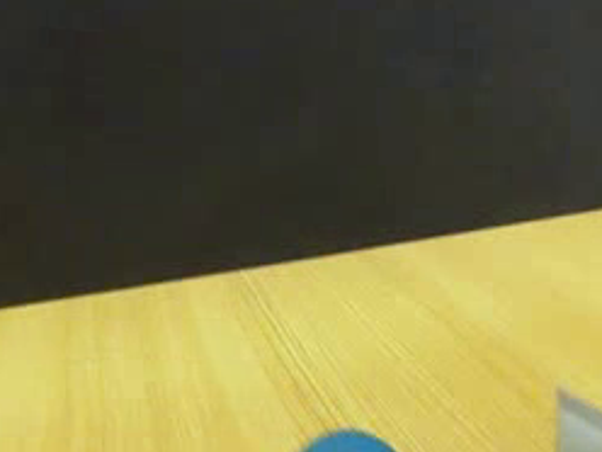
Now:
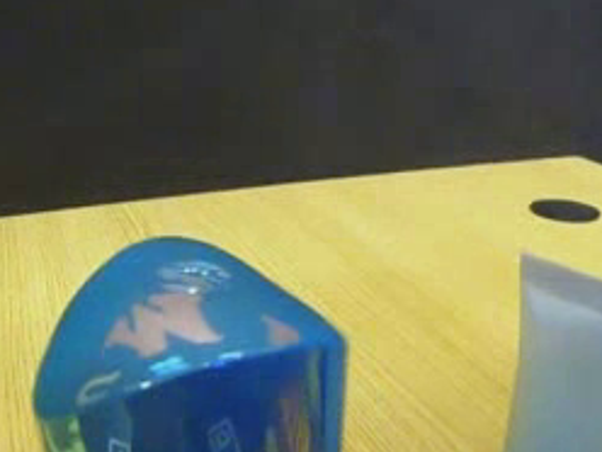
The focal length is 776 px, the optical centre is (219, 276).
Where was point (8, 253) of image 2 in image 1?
[145, 330]
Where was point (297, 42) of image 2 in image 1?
[393, 117]
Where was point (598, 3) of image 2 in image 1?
out of view
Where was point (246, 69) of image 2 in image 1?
[348, 144]
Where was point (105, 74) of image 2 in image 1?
[221, 156]
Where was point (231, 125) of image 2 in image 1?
[338, 195]
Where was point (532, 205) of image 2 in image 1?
out of view
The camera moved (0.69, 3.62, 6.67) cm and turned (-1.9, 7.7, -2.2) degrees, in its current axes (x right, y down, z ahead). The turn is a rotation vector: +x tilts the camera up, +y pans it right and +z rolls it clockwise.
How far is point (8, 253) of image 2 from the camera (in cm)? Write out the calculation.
Match in image 1: (145, 330)
Lens distortion: too large to triangulate
Estimated depth ~ 50.3 cm
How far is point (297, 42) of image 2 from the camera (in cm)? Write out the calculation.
Match in image 1: (393, 117)
Lens distortion: too large to triangulate
Estimated depth ~ 57.6 cm
